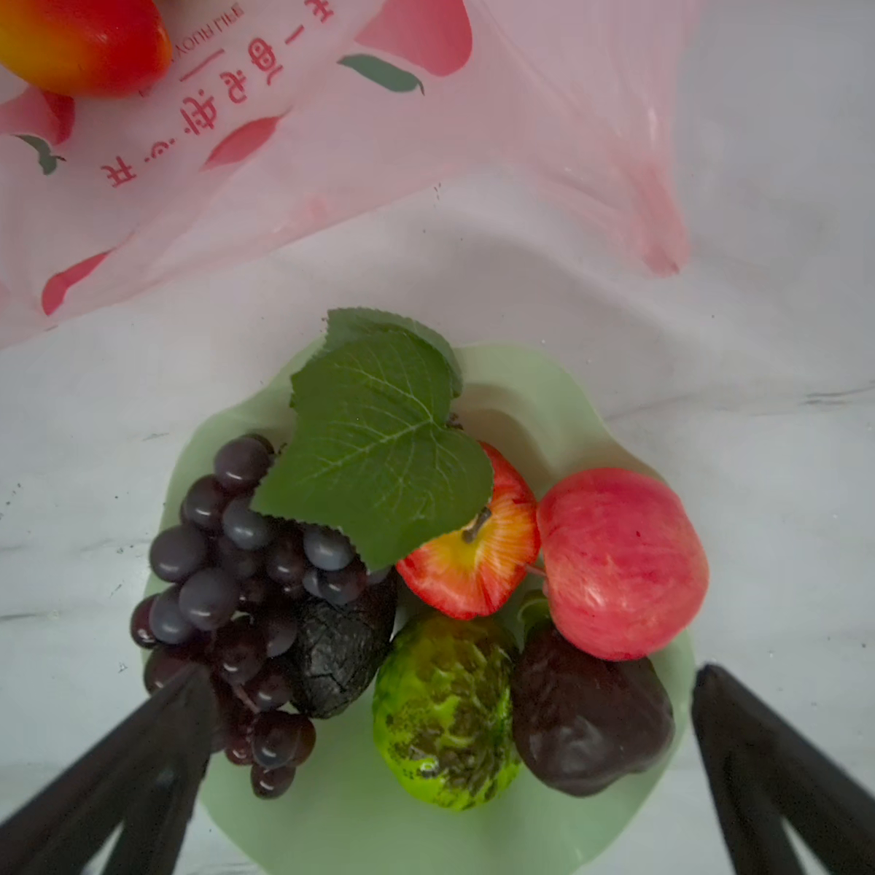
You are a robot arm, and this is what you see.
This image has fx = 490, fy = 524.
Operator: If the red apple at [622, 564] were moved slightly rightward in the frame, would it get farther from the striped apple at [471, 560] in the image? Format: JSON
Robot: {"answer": "yes"}
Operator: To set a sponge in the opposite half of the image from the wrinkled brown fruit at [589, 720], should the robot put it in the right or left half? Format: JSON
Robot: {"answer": "left"}
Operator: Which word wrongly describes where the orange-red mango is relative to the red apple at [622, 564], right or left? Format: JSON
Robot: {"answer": "right"}
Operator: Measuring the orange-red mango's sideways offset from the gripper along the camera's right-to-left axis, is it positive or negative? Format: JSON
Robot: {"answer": "positive"}
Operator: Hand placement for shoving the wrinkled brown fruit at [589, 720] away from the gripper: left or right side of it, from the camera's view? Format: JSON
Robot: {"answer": "left"}
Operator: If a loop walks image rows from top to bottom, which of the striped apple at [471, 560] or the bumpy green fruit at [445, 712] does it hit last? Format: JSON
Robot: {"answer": "the bumpy green fruit"}
